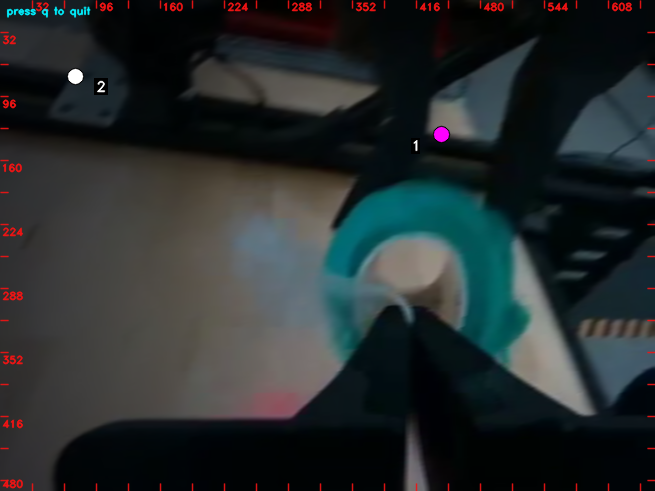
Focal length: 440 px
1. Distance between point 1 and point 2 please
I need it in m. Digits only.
0.370
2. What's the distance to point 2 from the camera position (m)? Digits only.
0.428
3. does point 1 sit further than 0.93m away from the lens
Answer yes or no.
no
